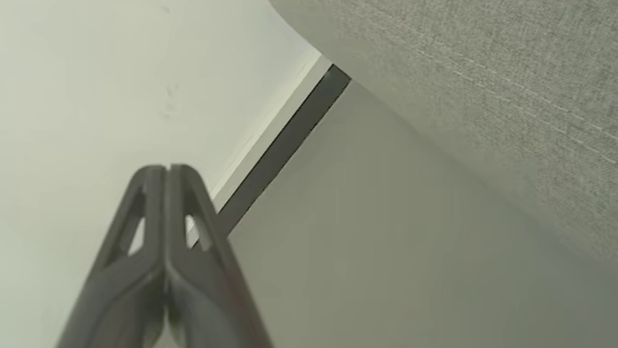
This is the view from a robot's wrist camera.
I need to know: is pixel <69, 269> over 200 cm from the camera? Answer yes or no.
no
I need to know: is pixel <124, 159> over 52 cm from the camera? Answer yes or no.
yes
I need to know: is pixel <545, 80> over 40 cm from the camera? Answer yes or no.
no
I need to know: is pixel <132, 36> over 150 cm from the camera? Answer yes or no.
no
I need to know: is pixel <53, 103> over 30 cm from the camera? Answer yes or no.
yes
